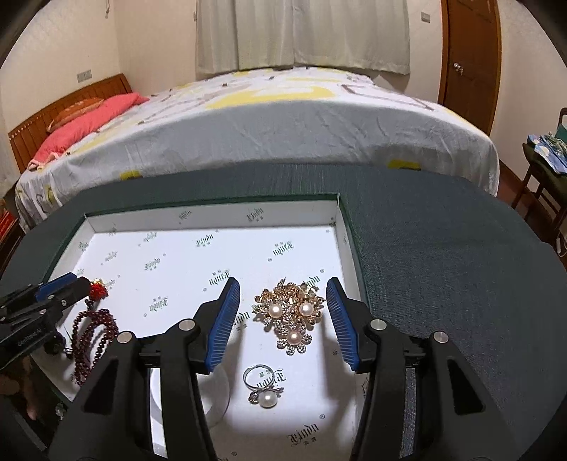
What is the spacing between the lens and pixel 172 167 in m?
0.38

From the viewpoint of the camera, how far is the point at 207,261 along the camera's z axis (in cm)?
18.3

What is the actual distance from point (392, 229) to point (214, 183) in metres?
0.26

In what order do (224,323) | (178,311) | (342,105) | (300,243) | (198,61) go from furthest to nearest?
(198,61) > (342,105) > (300,243) > (178,311) > (224,323)

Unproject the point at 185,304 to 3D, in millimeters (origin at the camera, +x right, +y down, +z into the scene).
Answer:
(-77, 60, 153)

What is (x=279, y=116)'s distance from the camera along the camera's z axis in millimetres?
327

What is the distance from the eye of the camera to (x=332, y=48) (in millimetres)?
1130

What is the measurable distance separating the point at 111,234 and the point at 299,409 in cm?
28.5

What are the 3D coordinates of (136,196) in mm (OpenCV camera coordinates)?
(-256, -55, 317)

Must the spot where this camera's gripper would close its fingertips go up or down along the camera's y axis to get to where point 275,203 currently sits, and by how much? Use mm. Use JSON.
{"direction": "up", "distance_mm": 59}

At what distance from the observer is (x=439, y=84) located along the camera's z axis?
1.19 metres

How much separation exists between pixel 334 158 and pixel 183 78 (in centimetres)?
183.9

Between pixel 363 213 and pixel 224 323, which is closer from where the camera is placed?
pixel 224 323

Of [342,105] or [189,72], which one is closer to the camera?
[342,105]

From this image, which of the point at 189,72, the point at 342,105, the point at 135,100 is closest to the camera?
the point at 342,105

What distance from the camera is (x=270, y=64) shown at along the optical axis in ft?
4.15

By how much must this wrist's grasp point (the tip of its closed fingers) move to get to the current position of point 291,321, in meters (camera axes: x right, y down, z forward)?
(0.004, 0.025, 0.008)

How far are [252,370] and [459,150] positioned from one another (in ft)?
1.56

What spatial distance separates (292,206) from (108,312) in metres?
0.19

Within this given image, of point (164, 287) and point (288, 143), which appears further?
point (288, 143)

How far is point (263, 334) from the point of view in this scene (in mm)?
135

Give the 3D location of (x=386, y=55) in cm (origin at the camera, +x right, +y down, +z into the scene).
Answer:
(77.0, -129.1, 110.5)

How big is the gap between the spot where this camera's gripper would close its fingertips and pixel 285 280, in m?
0.04

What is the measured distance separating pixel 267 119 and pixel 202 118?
0.400 feet

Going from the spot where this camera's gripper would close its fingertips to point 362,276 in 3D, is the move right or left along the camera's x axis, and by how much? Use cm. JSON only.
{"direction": "right", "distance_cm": 4.7}

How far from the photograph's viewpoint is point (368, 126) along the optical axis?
1.031 feet

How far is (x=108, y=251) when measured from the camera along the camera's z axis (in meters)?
0.20
